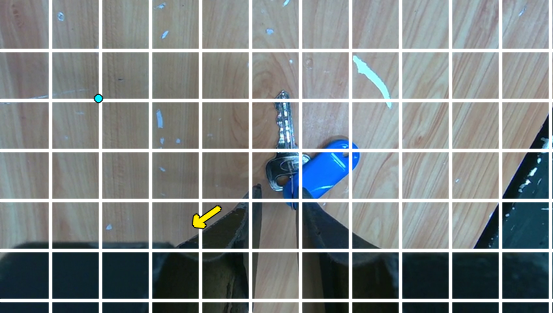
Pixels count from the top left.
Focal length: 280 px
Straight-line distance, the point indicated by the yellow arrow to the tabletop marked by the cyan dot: 81 mm.
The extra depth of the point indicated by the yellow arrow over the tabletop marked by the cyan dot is 33 mm.
